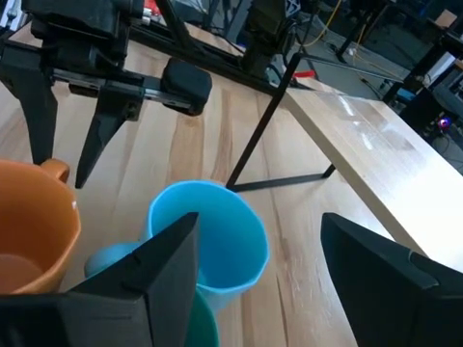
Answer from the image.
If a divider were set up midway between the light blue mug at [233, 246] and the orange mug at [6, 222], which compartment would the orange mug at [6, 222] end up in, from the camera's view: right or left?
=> left
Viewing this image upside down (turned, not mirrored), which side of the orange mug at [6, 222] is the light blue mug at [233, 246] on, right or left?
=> left
